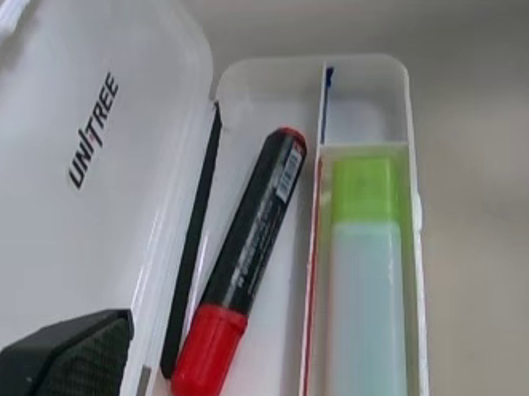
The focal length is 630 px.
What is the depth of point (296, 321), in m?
0.218
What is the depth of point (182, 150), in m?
0.253
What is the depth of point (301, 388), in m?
0.196
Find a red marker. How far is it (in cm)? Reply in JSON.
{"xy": [221, 313], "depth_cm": 20.9}
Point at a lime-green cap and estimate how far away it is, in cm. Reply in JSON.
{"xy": [363, 178], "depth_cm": 23.8}
